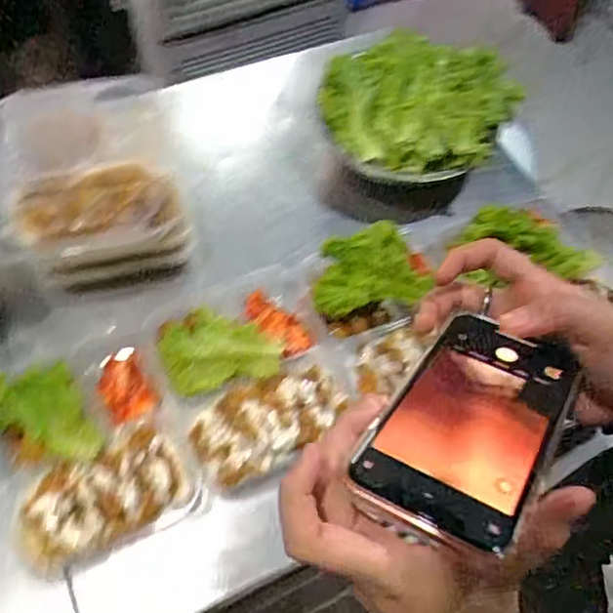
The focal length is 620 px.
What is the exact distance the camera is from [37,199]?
632mm

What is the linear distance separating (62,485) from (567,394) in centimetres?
46.4

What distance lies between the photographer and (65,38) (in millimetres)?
1278

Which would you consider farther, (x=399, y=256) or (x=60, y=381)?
(x=399, y=256)

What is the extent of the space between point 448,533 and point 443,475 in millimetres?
27

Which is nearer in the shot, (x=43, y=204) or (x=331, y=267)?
(x=43, y=204)

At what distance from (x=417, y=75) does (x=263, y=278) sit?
0.337m

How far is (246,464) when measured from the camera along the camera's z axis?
599mm

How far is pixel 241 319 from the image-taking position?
26.68 inches

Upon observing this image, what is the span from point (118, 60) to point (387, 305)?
1.065 m

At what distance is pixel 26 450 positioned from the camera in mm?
583

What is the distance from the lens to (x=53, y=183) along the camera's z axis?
25.14 inches

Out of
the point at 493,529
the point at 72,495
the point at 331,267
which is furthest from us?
the point at 331,267

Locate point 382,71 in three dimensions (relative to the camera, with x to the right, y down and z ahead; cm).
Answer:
(9.7, -30.3, 79.4)

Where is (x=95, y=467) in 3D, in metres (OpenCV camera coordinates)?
(-0.198, 0.151, 0.579)

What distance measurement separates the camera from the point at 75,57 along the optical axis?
133.1cm

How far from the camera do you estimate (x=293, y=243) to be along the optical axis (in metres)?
0.800

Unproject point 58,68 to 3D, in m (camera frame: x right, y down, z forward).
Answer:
(-0.570, -0.546, 1.415)

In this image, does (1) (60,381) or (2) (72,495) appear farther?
(1) (60,381)

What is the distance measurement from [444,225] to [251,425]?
349 millimetres

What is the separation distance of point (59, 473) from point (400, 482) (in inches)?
16.61

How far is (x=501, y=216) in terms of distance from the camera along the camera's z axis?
28.62 inches

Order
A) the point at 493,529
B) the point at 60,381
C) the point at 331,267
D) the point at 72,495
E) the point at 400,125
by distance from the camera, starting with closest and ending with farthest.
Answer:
the point at 493,529 → the point at 72,495 → the point at 60,381 → the point at 331,267 → the point at 400,125
